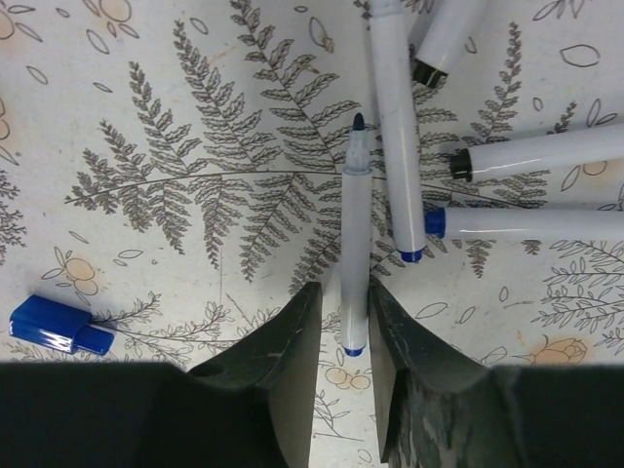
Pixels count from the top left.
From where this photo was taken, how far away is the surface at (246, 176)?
About 134 mm.
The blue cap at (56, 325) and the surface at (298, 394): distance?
About 121 mm.
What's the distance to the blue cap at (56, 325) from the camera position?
About 162 mm.
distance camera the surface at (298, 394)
About 83 mm.
